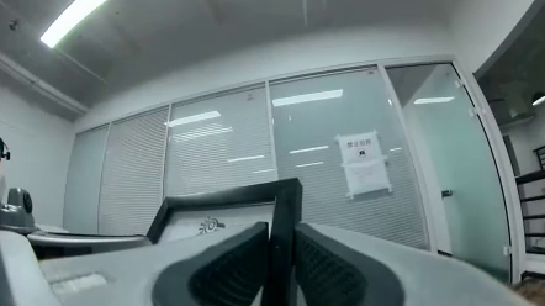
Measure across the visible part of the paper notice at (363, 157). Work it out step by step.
Real span ≈ 48.6 cm
Endpoints: (359, 133), (369, 192)
Span in the image = sqrt((369 - 359)^2 + (192 - 133)^2) = 60 px
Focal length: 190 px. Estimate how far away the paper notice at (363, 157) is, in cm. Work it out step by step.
Depth = focal length * real span / span in the image = 190 * 48.6 / 60 = 153.9 cm
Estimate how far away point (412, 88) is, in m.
1.729
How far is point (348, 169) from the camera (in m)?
1.432
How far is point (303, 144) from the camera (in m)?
1.570
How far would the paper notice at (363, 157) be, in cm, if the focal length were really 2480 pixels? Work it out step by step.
Depth = focal length * real span / span in the image = 2480 * 48.6 / 60 = 2008.8 cm
